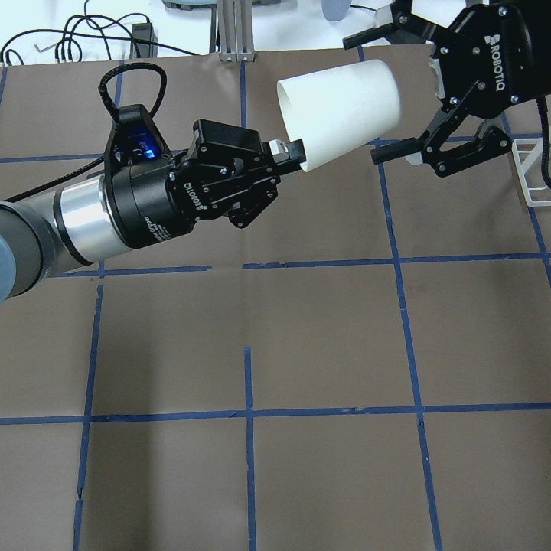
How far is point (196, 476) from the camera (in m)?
0.750
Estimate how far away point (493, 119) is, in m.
0.418
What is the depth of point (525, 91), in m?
0.388
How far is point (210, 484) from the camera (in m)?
0.748
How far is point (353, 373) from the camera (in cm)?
80.2
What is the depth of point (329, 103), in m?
0.404
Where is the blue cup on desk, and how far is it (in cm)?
(334, 10), 117.8 cm
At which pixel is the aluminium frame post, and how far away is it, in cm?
(236, 17), 97.2 cm
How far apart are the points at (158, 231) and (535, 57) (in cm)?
31.4
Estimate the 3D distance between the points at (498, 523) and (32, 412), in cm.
67.2
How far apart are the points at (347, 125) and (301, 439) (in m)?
0.501
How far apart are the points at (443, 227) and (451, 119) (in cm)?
52.2
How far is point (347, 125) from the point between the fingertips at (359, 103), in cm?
3.3
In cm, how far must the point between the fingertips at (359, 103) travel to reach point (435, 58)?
6.3
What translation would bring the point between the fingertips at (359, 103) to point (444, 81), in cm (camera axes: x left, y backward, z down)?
-5.9, 2.4, -0.9
